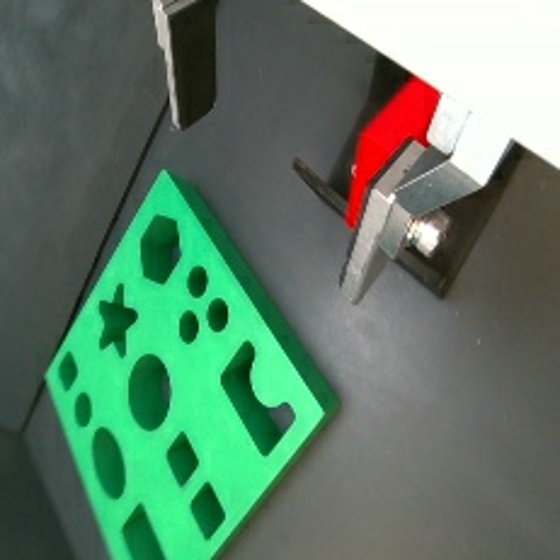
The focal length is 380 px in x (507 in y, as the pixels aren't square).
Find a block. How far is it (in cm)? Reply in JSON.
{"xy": [183, 393], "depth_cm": 33.7}
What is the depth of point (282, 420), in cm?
33.8
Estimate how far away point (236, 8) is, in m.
0.416
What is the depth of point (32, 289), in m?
0.464
